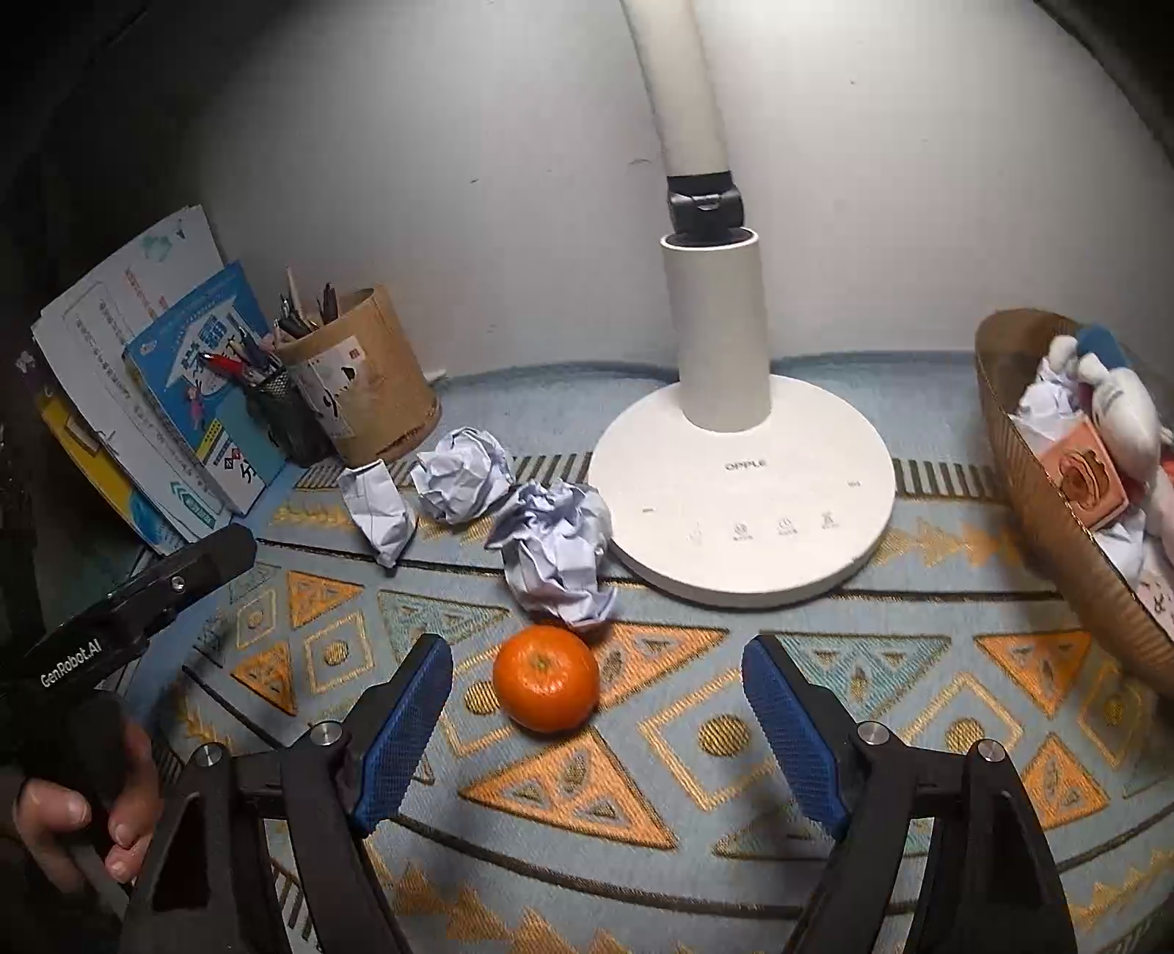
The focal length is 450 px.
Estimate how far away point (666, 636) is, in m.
0.183
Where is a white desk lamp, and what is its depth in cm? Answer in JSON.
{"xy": [740, 477], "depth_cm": 20.8}
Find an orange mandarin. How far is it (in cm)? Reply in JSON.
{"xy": [546, 679], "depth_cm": 15.0}
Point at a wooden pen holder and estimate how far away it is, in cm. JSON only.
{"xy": [365, 381], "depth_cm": 27.8}
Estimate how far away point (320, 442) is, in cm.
36.0
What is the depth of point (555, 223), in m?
0.241
